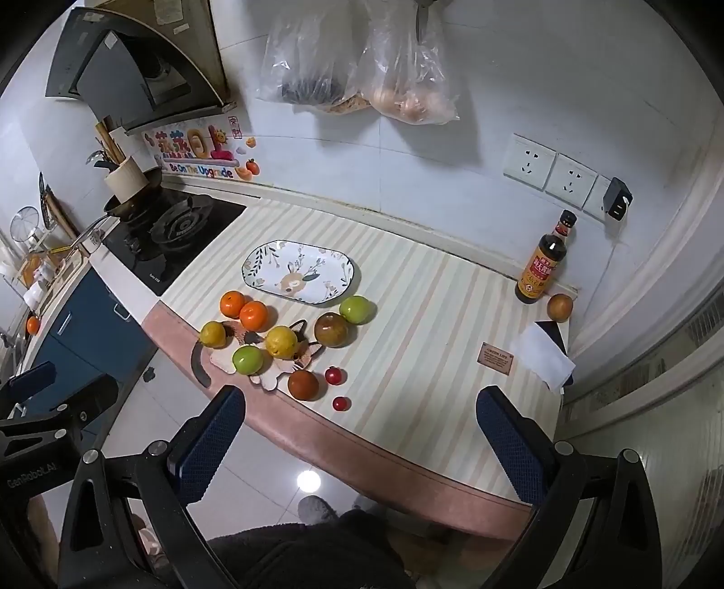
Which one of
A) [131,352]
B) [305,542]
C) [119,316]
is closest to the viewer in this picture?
[305,542]

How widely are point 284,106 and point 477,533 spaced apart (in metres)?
0.978

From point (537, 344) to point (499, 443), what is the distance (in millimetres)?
527

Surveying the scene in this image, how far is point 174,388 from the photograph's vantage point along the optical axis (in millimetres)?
1275

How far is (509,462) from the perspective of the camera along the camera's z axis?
0.080m

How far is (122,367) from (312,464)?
1.480 meters

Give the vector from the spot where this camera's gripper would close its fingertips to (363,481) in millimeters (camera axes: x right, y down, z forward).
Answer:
(4, 250, 272)

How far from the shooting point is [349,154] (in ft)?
1.927

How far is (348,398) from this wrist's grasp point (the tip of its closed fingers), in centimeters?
37.9

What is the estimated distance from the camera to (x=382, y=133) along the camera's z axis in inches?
19.90

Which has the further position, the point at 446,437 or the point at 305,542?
the point at 446,437

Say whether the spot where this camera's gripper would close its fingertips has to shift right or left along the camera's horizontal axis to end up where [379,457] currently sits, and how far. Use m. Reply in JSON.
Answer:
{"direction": "right", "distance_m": 0.032}

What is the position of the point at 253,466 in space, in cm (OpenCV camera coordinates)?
(-48.9, 72.1, 106.5)

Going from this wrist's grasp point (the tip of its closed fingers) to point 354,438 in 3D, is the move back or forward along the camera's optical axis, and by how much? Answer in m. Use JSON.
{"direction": "forward", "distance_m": 0.315}

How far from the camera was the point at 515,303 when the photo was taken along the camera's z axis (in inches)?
22.89

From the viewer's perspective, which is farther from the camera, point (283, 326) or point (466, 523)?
point (283, 326)

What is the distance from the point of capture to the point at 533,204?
0.457 metres

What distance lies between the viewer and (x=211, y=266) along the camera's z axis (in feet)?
2.248

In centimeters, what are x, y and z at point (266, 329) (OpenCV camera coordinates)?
(-19.8, 4.5, 57.1)

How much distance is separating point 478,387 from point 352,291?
33.3 centimetres

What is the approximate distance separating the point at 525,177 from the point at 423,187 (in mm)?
228

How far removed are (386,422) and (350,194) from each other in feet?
1.808

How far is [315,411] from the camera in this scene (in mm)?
473

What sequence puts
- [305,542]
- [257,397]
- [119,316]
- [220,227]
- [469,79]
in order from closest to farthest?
[305,542], [469,79], [257,397], [220,227], [119,316]

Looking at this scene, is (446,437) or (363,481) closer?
(363,481)

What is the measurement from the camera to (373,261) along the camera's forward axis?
2.174 feet

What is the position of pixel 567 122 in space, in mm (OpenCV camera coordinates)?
(347, -311, 292)
